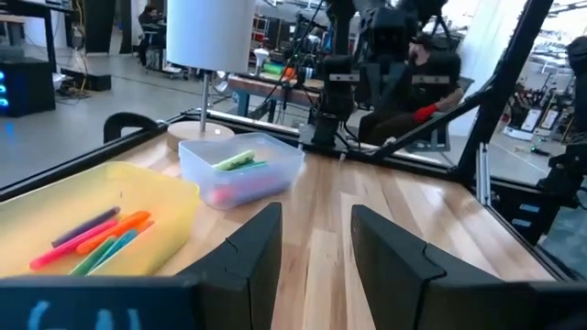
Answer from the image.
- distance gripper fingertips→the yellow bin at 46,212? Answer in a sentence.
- The straight-line distance between the gripper tips and the yellow bin is 32.2cm.
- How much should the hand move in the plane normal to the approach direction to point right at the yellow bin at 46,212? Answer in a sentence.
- In the gripper's own frame, pointing the fingers straight at the yellow bin at 46,212 calls for a shift of 26.2cm left and 8.7cm down.
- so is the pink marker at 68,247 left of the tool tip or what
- yes
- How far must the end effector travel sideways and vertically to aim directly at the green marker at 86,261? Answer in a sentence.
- The gripper is lined up with the green marker at 86,261 once it moves 20.8cm left and 12.2cm down.
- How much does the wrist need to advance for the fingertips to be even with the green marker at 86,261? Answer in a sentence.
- Measured along the approach axis, the fingertips are short of the green marker at 86,261 by 13.3cm.
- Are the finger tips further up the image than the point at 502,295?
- Yes.
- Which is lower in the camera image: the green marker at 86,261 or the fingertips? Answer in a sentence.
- In the camera image, the green marker at 86,261 appears lower than the fingertips.
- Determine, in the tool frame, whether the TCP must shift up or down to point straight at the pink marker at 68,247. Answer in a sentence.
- In the gripper frame, the vertical direction toward the pink marker at 68,247 is down.
